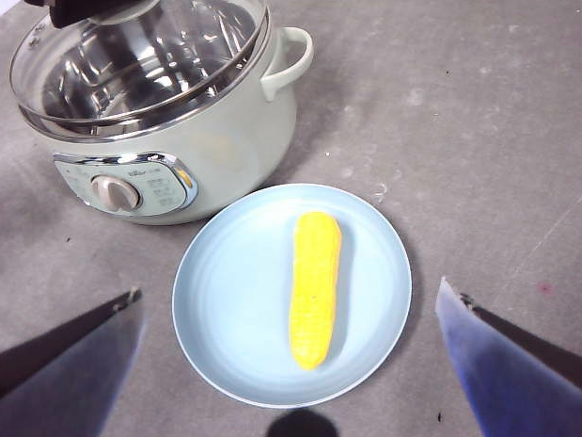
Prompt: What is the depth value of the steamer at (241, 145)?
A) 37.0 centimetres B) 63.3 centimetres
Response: A

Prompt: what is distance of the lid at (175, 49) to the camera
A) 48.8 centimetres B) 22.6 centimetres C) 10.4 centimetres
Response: A

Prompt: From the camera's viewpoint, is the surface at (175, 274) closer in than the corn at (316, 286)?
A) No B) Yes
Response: A

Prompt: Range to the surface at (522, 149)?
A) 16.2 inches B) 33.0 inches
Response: A

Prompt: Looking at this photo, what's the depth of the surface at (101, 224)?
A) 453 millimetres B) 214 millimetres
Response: A

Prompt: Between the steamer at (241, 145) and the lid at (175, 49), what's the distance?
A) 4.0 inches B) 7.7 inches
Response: B

